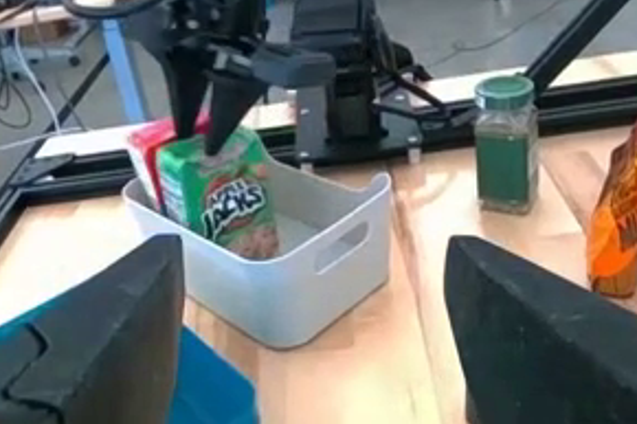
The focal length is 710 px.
### The small jar, length end to end in cm?
Looks like 11.4 cm.

### I'm about to grab the small jar. How wide is it in cm?
4.7 cm or so.

### For the orange packet seen at (616, 238) and the small jar, which is farther from the camera?
Farther: the small jar

